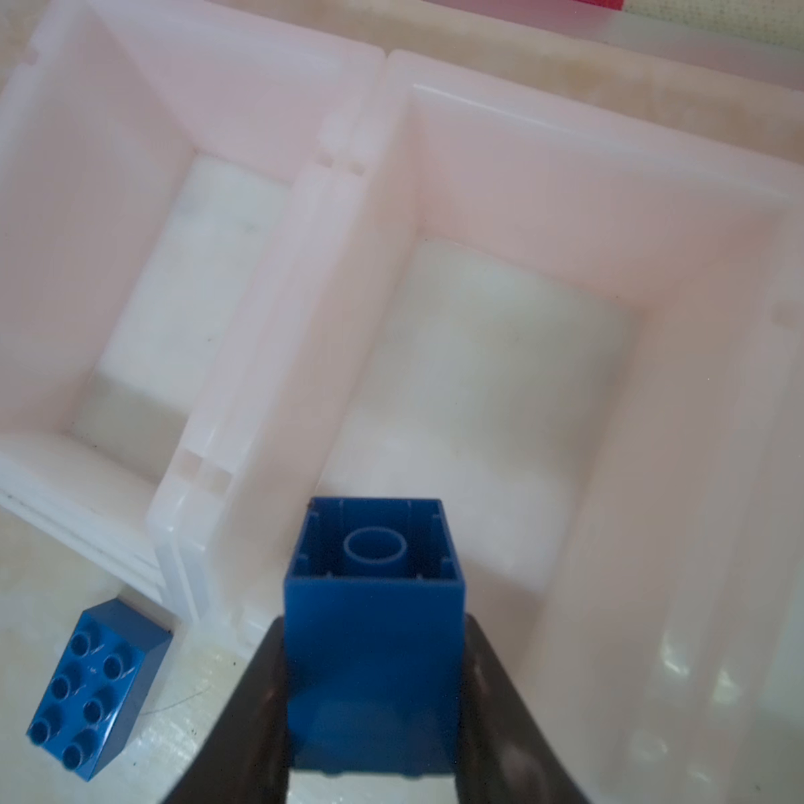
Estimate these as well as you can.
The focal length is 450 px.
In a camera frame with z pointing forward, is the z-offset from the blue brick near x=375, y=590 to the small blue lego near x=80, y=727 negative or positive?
positive

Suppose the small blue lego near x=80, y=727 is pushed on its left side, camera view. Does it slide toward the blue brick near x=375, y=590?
yes

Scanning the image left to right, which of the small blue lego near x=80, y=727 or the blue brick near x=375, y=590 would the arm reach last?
the blue brick

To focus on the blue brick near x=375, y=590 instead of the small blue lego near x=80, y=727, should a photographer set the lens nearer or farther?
nearer

